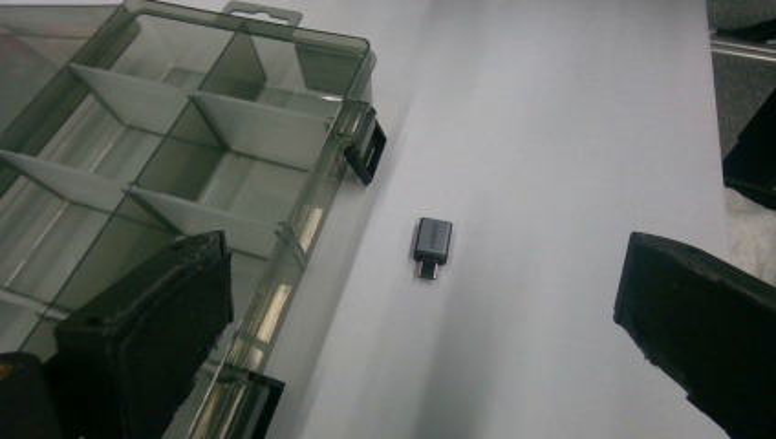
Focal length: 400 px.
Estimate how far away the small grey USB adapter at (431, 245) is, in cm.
17.9
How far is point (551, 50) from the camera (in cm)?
23.2
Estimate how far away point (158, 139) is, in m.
0.208
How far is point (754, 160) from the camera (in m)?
0.367
